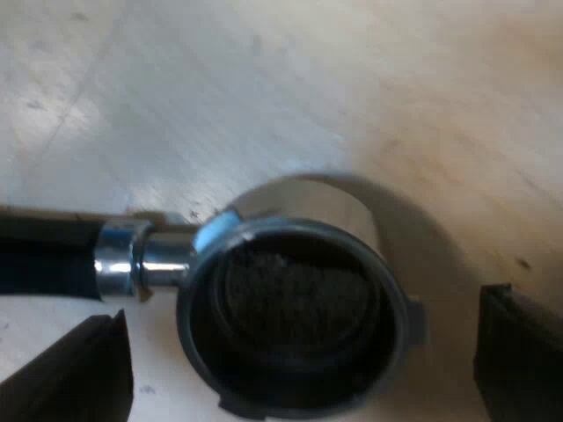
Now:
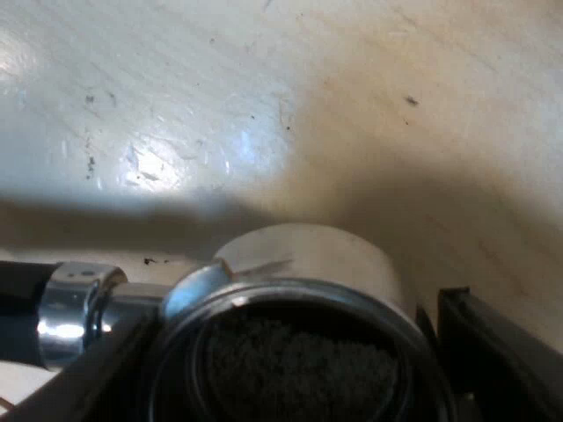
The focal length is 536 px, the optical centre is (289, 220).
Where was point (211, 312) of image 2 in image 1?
on the gripper
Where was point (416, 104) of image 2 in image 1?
[529, 270]
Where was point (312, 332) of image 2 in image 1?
moved
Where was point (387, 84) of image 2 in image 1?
[500, 246]
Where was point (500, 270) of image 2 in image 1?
out of view
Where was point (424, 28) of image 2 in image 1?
[548, 197]
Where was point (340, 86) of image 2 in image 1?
[450, 240]
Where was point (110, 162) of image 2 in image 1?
hidden
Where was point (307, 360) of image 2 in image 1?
moved
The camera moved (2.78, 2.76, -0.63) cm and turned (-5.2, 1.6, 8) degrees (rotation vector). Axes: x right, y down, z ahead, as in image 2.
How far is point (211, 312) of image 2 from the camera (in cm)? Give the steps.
Same point in image 1: it moves with the camera, so can't triangulate
Depth ≈ 9.3 cm
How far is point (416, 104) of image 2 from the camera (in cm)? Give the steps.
Same point in image 1: (529, 270)
Lens distortion: small
With the camera's turn undone = (529, 270) rotated by (5.2, -1.6, -8) degrees = (512, 189)
Shift in x = 512 − 416 = 96 px
Pixels from centre = 512 − 289 = 223 px
Depth = (focal length × move right − pixels from centre × move ahead) ÷ shift = (536 × 2.78 − 223 × (-0.63)) ÷ 96 = (1490.08 − (-140.49)) ÷ 96 = 1630.57 ÷ 96 = 17.0 cm
